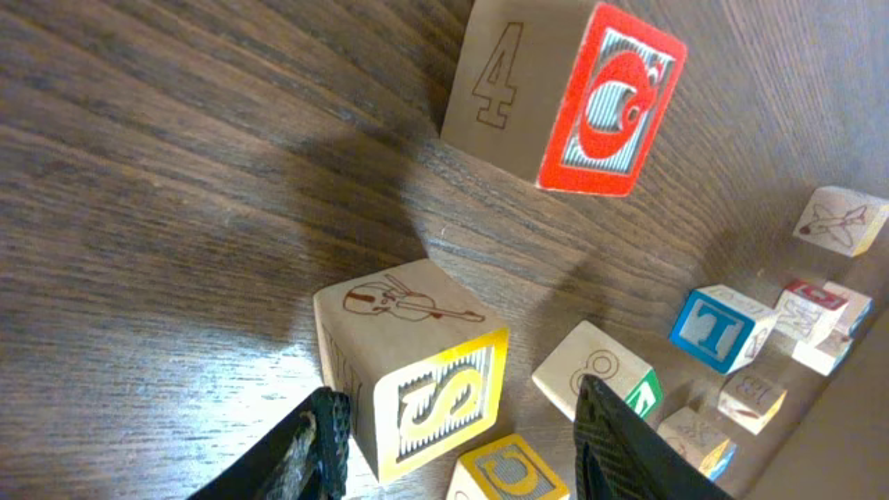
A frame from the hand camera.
**Question:** Would the cube at pixel [724, 327] need a longer hook than the block at pixel [411, 338] to pull it in to the camera?
**Answer:** yes

**Question:** If both were the same real size, which would look smaller in the photo: the cube at pixel [724, 327] or the block at pixel [411, 338]?
**Answer:** the cube

**Question:** To carry the block at pixel [411, 338] over to the cube at pixel [724, 327], should the arm head toward the left side of the frame?
**Answer:** no

